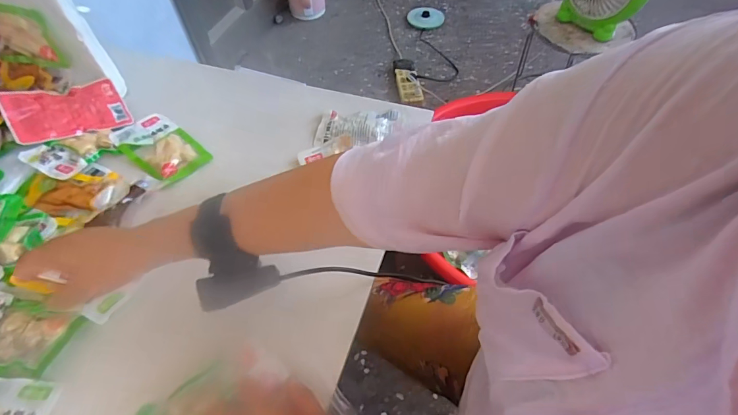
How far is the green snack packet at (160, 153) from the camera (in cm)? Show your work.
Edges: (109, 136), (212, 159)
Physical size ≈ 15.4 cm
Size in the image = √((212 − 109)² + (159 − 136)²) = 106 px
Focal length ≈ 390 px
Distance from the camera = focal length × physical size ÷ size in the image = 390 × 15.4 ÷ 106 = 56.7 cm
